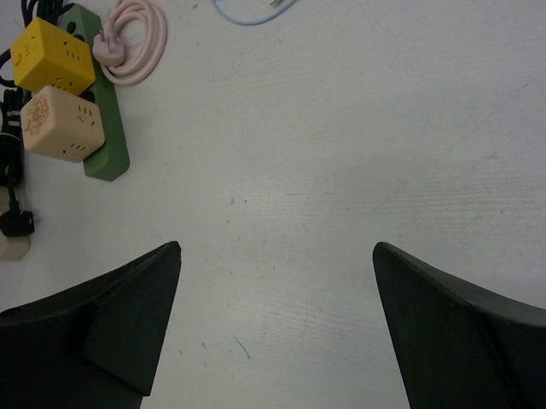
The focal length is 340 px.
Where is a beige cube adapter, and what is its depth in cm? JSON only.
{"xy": [62, 127], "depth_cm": 33.0}
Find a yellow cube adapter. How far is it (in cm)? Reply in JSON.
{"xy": [54, 55], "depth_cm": 35.7}
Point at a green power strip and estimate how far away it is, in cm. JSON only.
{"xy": [109, 152], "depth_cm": 37.5}
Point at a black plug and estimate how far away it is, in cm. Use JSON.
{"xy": [15, 221], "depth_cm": 46.7}
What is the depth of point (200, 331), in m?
0.324
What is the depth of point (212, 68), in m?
0.351
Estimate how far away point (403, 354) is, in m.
0.116
